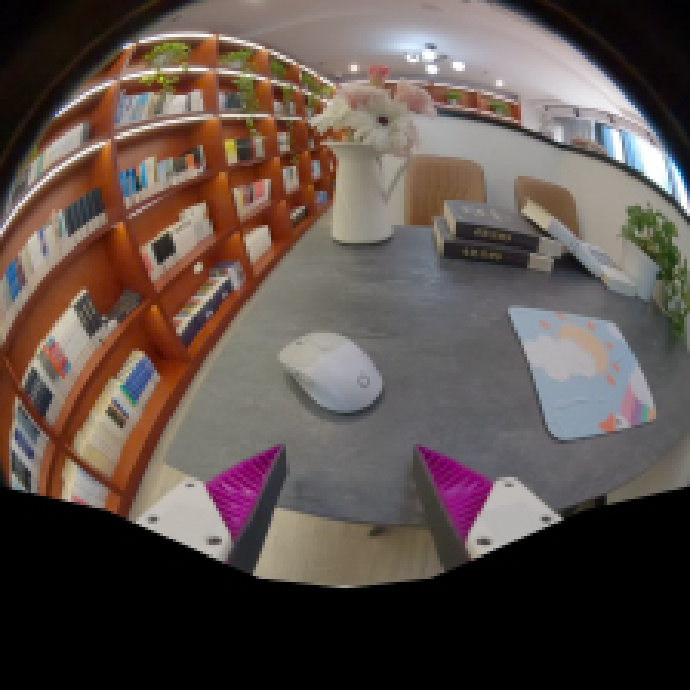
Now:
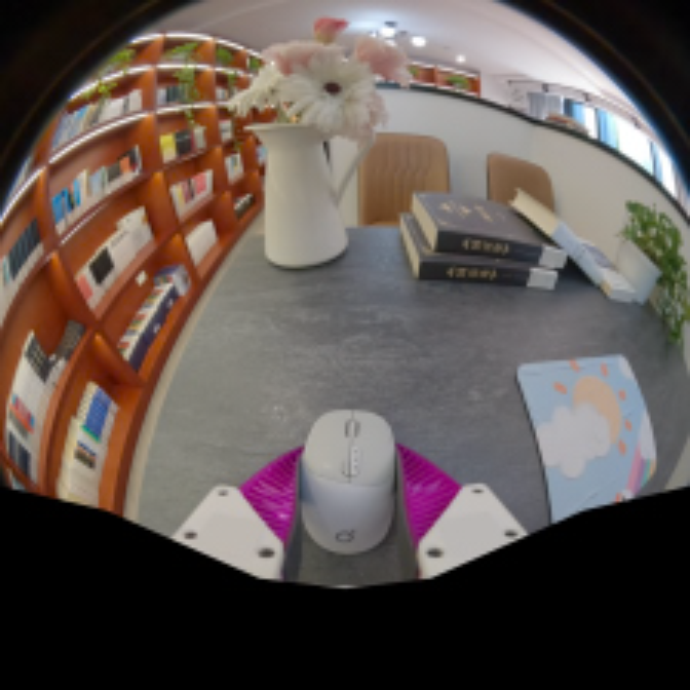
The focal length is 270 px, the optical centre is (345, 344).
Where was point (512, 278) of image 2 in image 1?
[515, 260]
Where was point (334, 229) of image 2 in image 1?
[383, 220]
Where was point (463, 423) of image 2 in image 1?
[464, 329]
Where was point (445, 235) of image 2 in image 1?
[461, 225]
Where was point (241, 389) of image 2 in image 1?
[312, 303]
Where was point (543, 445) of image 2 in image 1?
[528, 352]
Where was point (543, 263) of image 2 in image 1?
[541, 251]
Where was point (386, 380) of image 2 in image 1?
[413, 303]
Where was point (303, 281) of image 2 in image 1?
[359, 252]
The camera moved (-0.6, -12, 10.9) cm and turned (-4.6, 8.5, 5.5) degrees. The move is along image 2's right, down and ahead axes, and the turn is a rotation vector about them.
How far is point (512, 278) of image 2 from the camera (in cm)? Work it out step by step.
In image 1: (515, 260)
Lens distortion: too large to triangulate
Estimated depth ≈ 32.0 cm
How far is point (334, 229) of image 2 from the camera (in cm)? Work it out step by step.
In image 1: (383, 220)
Lens distortion: too large to triangulate
Estimated depth ≈ 35.2 cm
